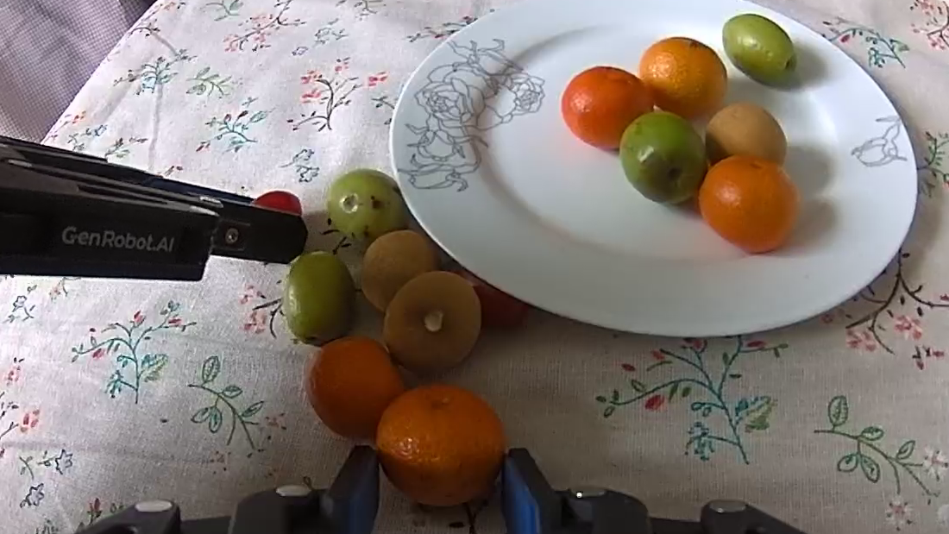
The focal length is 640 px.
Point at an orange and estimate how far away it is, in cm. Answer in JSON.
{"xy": [353, 384], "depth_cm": 17.4}
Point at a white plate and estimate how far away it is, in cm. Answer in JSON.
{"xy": [532, 241], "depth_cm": 20.5}
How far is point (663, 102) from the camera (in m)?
0.227
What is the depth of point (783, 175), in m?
0.179
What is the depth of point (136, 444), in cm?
20.7
